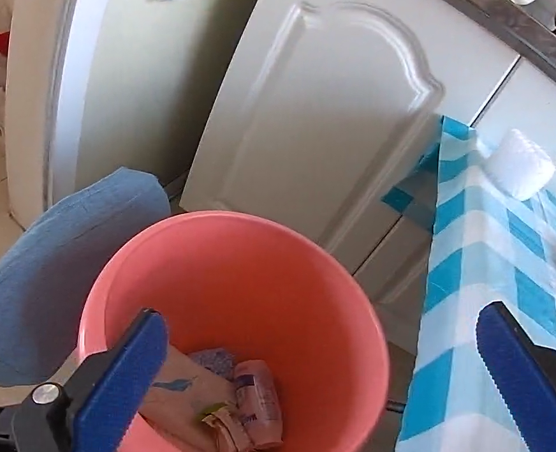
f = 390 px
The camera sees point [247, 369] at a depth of 15.6 inches.
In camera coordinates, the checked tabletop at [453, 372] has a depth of 7.9 inches.
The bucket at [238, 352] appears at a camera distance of 16.3 inches.
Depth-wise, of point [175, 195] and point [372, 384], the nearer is point [372, 384].
